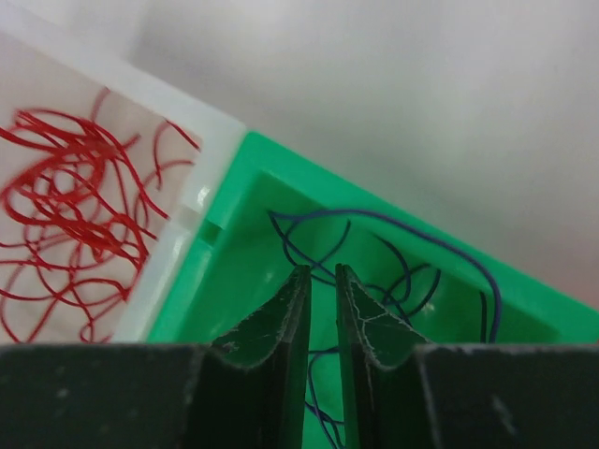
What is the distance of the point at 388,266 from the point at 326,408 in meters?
0.079

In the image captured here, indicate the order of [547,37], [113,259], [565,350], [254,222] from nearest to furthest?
[565,350] → [254,222] → [547,37] → [113,259]

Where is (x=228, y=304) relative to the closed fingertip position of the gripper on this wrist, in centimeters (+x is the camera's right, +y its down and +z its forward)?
(-3.6, 1.5, 1.6)

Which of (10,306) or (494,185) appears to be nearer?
(494,185)

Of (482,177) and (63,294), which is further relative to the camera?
(63,294)

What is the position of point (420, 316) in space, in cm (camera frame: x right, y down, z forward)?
(5.8, 4.4, 18.9)

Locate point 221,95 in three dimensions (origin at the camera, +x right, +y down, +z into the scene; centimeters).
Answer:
(-4.0, -6.6, 21.1)

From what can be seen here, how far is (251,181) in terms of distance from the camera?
127mm

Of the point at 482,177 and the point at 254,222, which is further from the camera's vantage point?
the point at 482,177

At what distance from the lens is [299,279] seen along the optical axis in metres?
0.124

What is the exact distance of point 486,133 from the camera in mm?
185

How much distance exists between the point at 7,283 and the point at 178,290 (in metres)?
0.141

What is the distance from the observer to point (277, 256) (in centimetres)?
19.3

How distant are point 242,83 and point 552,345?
0.656ft

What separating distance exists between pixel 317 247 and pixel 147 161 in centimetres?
9.9

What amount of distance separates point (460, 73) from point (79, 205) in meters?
0.200

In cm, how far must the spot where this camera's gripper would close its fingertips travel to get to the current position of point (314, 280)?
5.2

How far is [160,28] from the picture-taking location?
21.7 cm

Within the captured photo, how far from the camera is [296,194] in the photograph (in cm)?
12.7

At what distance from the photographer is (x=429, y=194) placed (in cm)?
19.1

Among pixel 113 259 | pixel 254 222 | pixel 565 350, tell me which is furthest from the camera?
pixel 113 259

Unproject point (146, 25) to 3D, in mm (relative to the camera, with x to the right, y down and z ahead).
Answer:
(-81, -105, 218)

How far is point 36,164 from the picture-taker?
7.82 inches

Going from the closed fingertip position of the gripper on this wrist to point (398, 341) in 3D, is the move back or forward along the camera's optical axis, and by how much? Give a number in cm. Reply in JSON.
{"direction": "back", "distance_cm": 7.3}

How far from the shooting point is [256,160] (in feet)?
0.415

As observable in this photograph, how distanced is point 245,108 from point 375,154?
7.1 centimetres

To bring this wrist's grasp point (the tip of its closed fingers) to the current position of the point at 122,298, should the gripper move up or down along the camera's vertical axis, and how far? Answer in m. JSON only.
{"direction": "down", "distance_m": 0.023}
